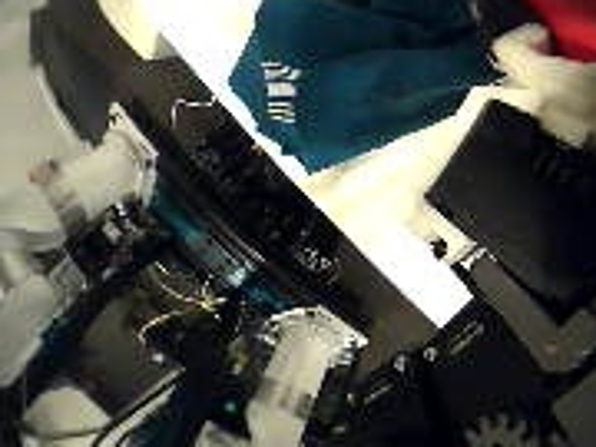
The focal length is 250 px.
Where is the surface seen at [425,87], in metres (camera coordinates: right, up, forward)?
(0.075, 0.080, 0.122)

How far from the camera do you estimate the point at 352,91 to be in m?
0.14

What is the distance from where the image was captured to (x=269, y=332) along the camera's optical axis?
0.51 m

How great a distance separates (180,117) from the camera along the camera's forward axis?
4.248 feet

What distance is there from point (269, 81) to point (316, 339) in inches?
16.52

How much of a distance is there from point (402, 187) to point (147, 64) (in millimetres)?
1650

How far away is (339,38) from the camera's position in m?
0.15

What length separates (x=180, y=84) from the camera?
1.17 metres

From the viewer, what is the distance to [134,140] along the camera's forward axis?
13.87 inches

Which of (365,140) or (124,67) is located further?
(124,67)

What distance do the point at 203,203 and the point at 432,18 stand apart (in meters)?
0.37

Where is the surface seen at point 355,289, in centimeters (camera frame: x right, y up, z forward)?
(34.3, -41.3, 150.2)

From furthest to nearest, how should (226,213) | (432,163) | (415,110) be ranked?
(226,213)
(432,163)
(415,110)

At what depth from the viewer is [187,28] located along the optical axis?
0.879 ft

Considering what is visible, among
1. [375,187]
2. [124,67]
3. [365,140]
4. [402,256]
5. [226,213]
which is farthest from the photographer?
[124,67]

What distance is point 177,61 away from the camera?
1087mm

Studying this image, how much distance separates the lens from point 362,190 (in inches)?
11.93

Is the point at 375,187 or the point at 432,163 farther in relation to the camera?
the point at 375,187

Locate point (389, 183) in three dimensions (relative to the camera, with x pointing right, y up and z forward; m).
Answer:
(0.108, 0.046, 0.281)

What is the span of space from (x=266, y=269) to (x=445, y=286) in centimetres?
27.9

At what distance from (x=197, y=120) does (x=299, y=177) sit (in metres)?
1.18

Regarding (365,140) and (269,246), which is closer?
(365,140)

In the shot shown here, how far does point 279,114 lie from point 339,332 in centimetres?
38.1
